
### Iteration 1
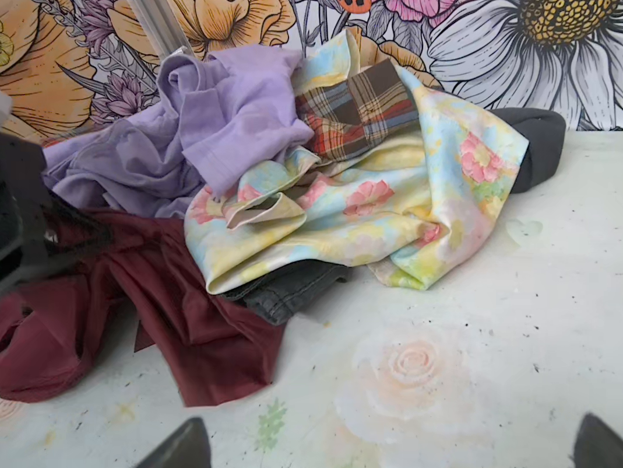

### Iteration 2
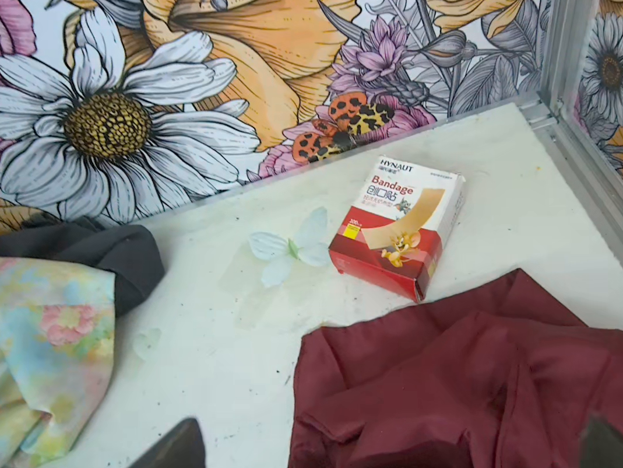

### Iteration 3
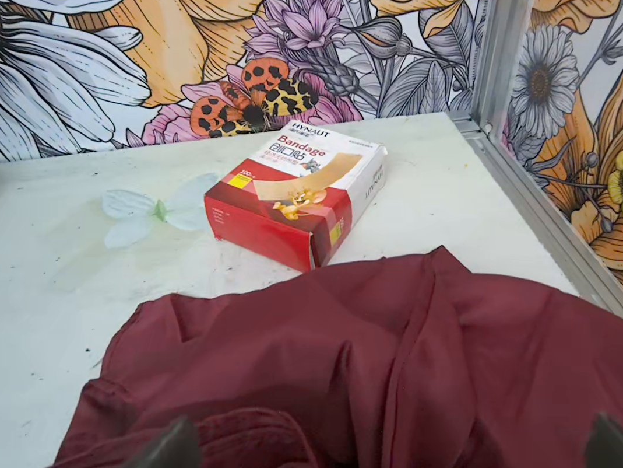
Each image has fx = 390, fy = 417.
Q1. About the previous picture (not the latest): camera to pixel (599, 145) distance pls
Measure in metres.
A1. 0.454

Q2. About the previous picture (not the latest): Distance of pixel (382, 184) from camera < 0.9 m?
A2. Yes.

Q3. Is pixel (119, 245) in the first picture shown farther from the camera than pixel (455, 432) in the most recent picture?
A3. Yes.

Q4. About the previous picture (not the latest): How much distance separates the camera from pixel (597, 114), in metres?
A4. 0.438

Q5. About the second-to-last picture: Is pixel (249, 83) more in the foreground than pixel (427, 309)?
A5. No.

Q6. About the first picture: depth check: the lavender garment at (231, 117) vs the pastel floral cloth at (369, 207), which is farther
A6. lavender garment

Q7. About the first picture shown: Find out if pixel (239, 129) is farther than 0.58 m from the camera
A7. No.

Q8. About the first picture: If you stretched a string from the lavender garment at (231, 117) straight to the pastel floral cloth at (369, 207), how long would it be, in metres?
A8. 0.177

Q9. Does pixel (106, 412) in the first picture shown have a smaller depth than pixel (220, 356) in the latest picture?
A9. No.

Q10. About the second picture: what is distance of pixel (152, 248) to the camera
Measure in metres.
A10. 0.521

